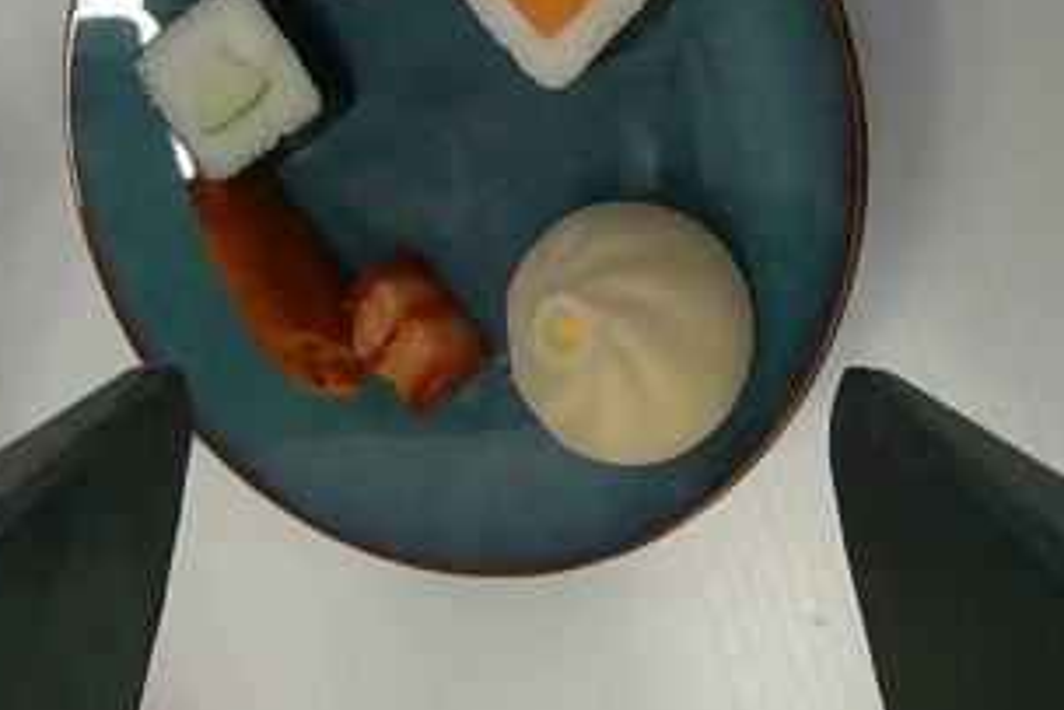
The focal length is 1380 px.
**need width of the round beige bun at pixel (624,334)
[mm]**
~55 mm

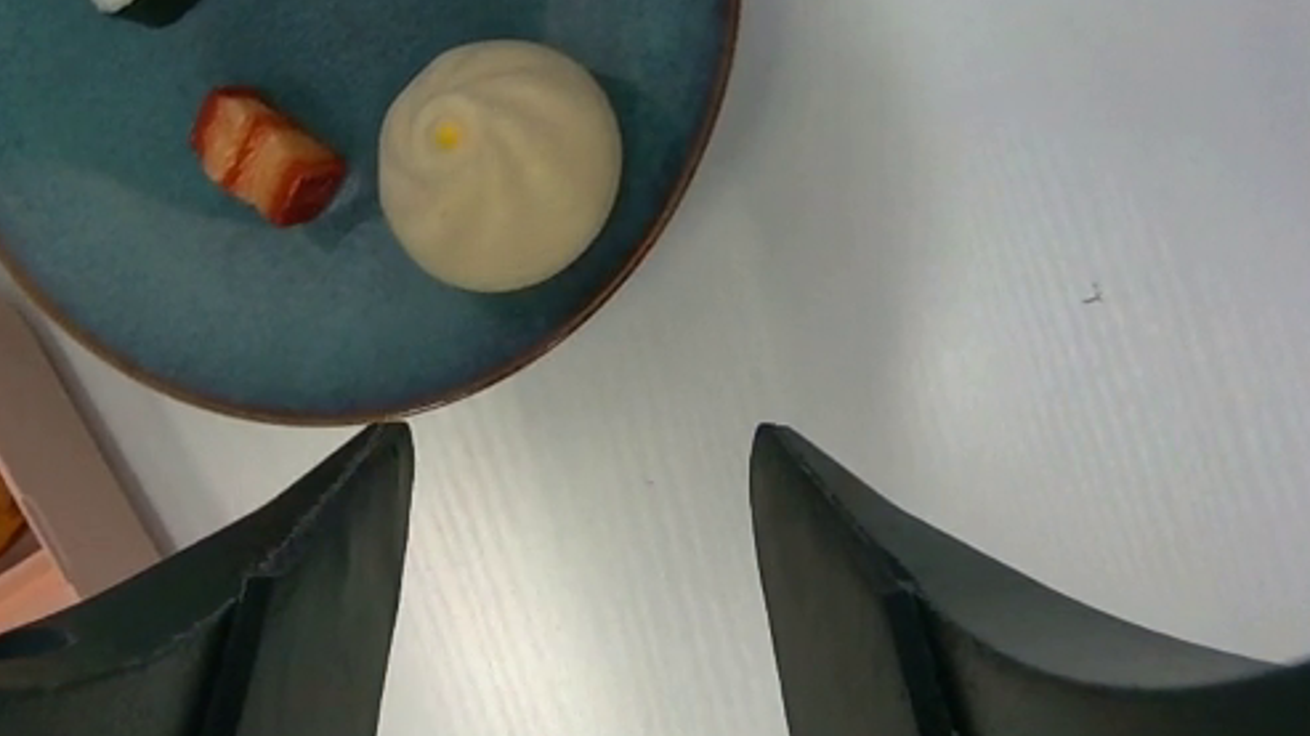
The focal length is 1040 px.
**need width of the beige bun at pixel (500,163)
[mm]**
~55 mm

